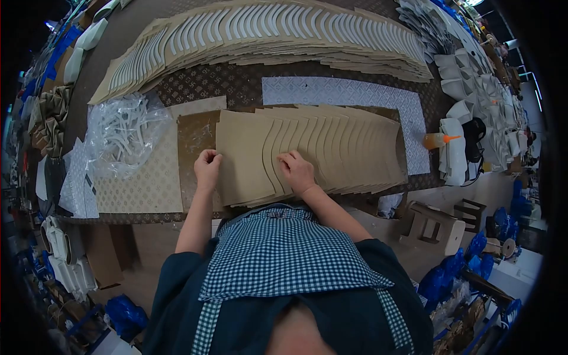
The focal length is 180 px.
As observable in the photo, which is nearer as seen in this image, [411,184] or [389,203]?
[411,184]

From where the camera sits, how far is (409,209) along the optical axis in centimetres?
129.9

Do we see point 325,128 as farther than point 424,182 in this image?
No

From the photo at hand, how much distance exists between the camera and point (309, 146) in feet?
1.760

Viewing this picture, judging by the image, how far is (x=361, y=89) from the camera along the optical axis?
21.98 inches

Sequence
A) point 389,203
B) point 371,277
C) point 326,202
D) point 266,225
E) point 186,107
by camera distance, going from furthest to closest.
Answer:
point 389,203
point 186,107
point 326,202
point 266,225
point 371,277

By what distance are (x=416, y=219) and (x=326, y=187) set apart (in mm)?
1337

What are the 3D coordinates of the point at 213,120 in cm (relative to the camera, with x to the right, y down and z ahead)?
(-20.2, -18.1, 52.9)

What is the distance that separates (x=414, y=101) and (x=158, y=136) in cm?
103.4

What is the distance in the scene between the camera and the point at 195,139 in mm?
527

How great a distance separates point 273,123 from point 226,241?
0.365 metres

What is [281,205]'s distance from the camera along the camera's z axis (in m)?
0.483

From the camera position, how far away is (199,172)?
1.475 ft

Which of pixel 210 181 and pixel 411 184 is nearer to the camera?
pixel 210 181

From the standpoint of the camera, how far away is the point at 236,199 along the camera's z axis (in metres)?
0.527

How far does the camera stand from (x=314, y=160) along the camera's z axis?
0.539 metres

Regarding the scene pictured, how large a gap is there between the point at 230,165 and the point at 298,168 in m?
0.201

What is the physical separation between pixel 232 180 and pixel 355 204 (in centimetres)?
103.6

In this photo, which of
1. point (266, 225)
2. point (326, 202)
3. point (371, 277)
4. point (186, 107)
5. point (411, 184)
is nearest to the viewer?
point (371, 277)

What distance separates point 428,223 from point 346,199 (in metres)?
1.114

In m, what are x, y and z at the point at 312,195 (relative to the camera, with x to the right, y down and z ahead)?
(0.089, 0.047, 0.451)

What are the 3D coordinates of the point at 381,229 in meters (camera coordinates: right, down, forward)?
(0.926, 0.462, 1.381)

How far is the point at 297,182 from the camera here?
1.537 feet
